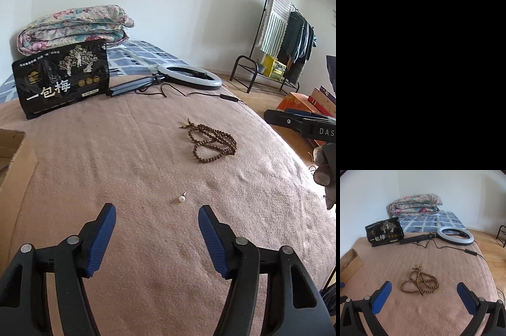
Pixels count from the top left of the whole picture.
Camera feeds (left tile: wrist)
<question>which of the small pearl earring seen at (182, 198) and point (87, 137) does the camera see from farther away</question>
<answer>Point (87, 137).</answer>
<question>how far away is the cardboard box seen at (18, 178) from the small pearl earring seen at (182, 198)
Measure in inches. A rough figure will do.</question>
<answer>Approx. 9 inches.</answer>
<question>If I'm looking through this camera, how far away is point (193, 262) (inches)? A rough figure will do.</question>
<answer>Approx. 7 inches.</answer>
<question>From the camera, how far is point (114, 34) (inches)? A rough figure will do.</question>
<answer>Approx. 31 inches.</answer>
<question>please estimate depth for the cardboard box seen at (18, 178)
Measure in inches. A rough figure will do.</question>
<answer>Approx. 6 inches.</answer>
<question>Looking at this photo, is point (277, 162) farther from the camera than point (171, 303)? True or false?</question>
<answer>True.</answer>
